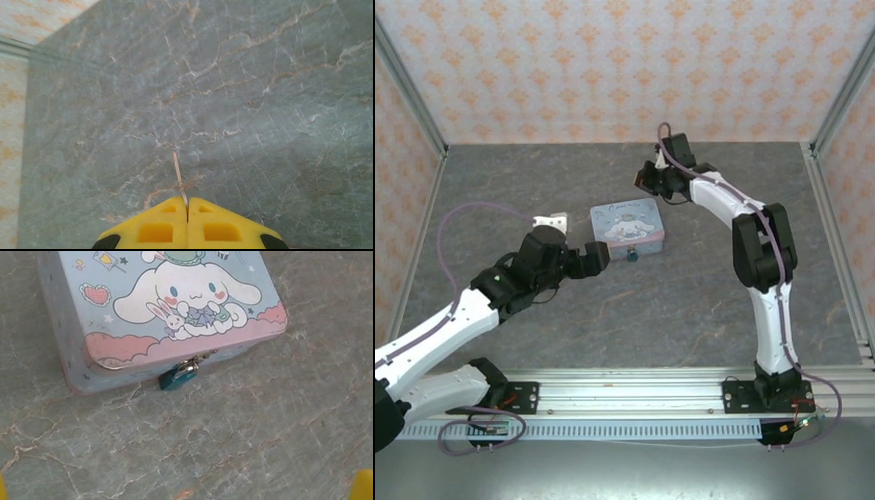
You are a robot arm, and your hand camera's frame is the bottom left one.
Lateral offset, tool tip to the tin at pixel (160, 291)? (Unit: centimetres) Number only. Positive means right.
-1.2
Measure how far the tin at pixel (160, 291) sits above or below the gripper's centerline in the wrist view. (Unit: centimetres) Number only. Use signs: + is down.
-0.5
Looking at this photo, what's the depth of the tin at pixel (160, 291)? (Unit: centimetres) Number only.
24.5
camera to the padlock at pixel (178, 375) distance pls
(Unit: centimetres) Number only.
27.8
